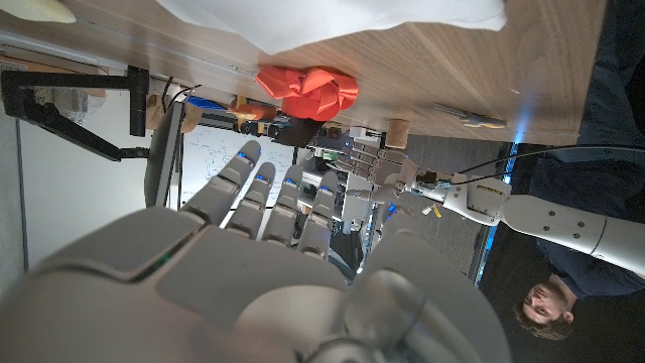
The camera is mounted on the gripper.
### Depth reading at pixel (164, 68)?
50.7 centimeters

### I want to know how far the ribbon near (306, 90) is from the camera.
37.0 centimeters

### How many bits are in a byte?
Eight bits

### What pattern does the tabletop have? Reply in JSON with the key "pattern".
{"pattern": "wood grain"}

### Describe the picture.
An upside-down view from a robot's wrist shows its grey hand in front, a wooden table with red fabric on it, another robot arm, and a person at the side.

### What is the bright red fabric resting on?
A wooden table

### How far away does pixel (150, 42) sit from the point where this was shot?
35.4 centimeters

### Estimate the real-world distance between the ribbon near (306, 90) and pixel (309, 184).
242.5 centimeters

